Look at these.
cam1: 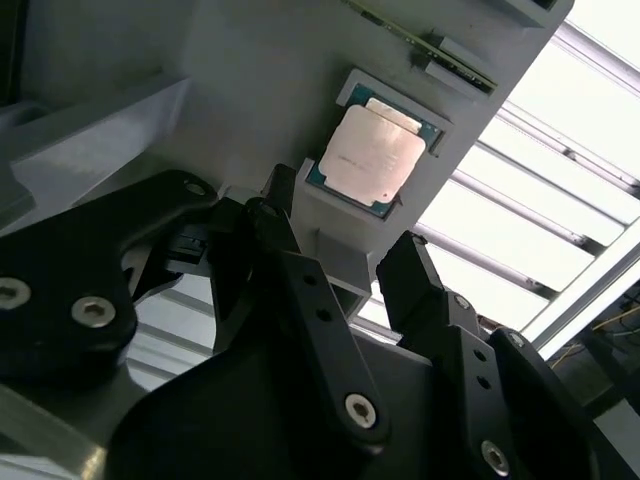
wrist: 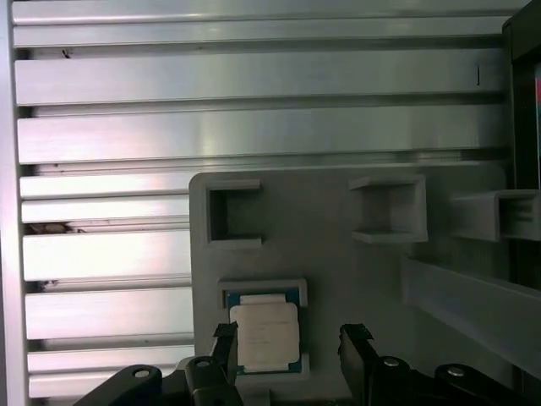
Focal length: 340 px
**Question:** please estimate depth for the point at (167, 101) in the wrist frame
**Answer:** approximately 228 millimeters

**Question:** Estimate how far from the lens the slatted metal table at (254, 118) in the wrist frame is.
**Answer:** approximately 229 millimeters

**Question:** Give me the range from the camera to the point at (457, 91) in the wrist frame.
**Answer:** approximately 233 millimeters

